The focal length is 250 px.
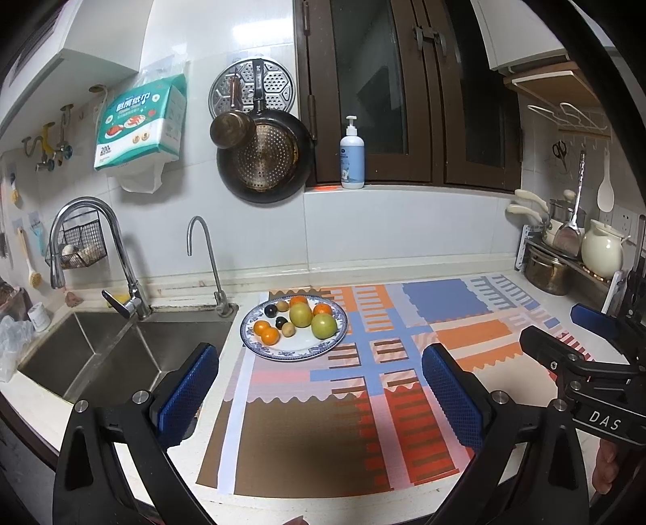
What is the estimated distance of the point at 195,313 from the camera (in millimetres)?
584

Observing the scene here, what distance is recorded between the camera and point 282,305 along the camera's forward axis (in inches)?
21.48

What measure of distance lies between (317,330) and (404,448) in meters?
0.257

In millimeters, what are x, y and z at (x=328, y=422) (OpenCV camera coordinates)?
(11, 202, 295)

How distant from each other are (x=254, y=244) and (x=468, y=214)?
0.596m

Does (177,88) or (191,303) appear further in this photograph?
(191,303)

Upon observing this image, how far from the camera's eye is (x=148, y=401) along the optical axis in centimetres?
6.2

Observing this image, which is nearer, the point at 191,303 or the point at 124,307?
the point at 124,307

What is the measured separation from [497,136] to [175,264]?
1079 mm

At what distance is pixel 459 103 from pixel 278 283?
0.751 m

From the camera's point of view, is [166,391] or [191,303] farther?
[191,303]

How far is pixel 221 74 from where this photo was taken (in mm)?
415

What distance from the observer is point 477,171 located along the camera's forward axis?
1.998 feet

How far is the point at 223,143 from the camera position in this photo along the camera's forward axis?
1.387 ft

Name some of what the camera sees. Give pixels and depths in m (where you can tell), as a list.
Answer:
- patterned mat (388, 364): 0.388 m
- cream jug (602, 250)
- blue-rimmed white plate (301, 351): 0.417 m
- steel double sink (97, 355)
- soap bottle (352, 156): 0.537 m

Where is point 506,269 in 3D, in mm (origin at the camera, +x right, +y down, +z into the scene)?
(630, -15, 668)

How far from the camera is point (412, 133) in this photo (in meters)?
0.567

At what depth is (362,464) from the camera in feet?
0.759
